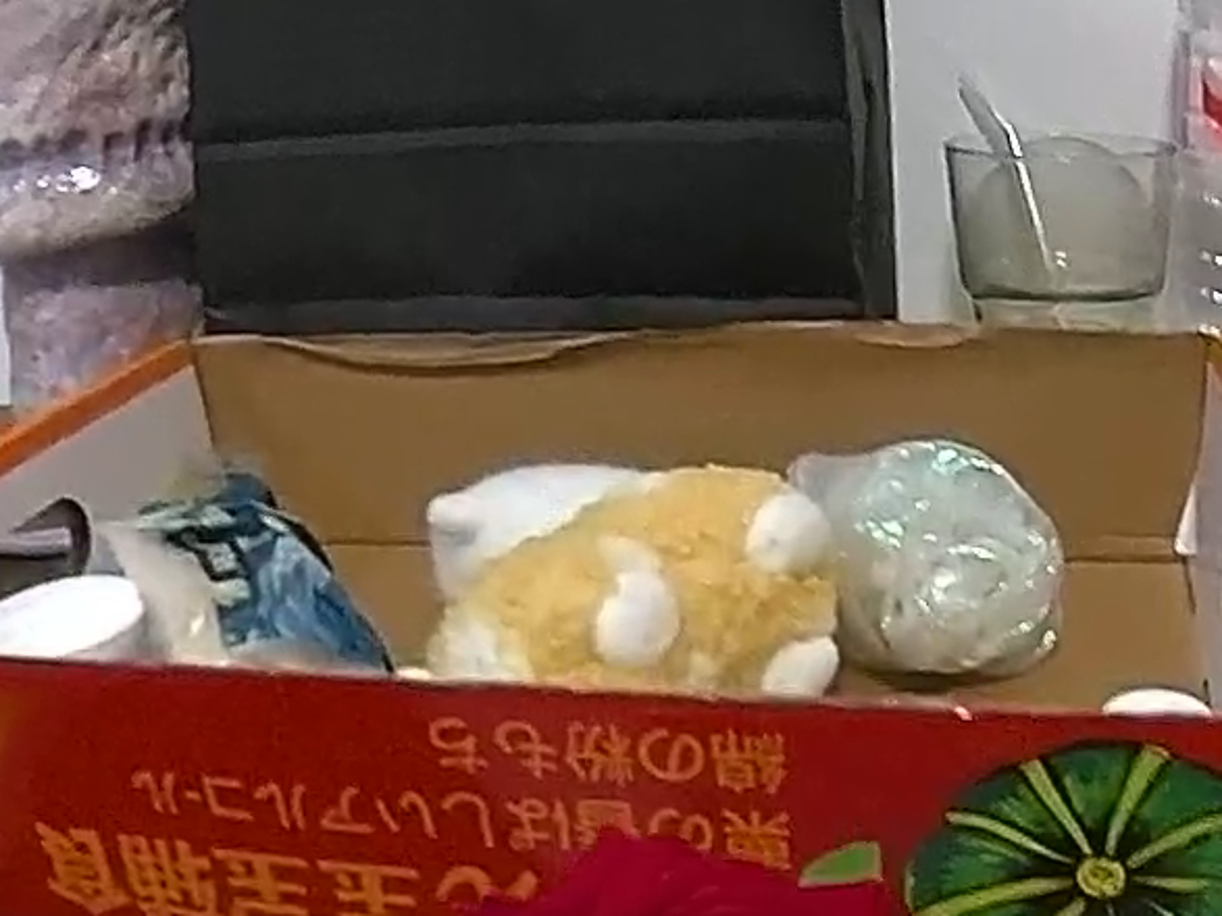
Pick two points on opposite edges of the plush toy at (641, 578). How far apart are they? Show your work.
Physical span ≈ 8.4 cm
Endpoints: (467, 573), (833, 584)
Span in pixels = sqrt((833 - 467)^2 + (584 - 573)^2) = 366 px
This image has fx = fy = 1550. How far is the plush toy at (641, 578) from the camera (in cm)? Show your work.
Distance from the camera = focal length * physical span / span in pixels = 1550 * 8.4 / 366 = 35.6 cm
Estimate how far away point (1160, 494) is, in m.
0.43
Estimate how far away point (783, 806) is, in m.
0.24
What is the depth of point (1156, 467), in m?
0.43
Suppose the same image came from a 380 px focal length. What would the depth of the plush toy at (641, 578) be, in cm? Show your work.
Distance from the camera = focal length * physical span / span in pixels = 380 * 8.4 / 366 = 8.7 cm
